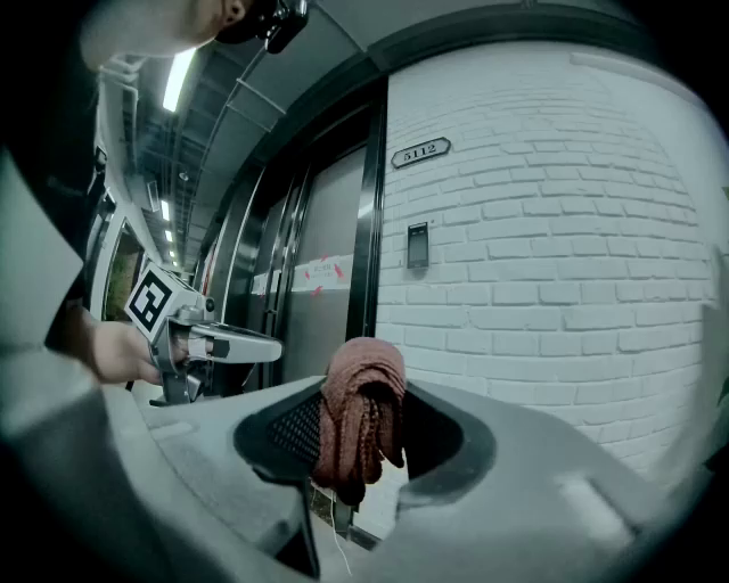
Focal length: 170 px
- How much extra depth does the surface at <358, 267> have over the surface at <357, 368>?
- Estimated 54.4 cm.
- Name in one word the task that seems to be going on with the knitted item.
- Gripping
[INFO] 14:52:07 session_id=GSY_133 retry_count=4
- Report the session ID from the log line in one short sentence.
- The session ID is GSY_133.
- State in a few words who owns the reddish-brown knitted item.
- Can't tell from the photo
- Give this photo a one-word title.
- Hallway
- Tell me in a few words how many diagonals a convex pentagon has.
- Five diagonals
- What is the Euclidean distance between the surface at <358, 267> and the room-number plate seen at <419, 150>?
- They're about 58.0 cm apart.
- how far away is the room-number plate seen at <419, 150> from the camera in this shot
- I'd say 60.6 cm.
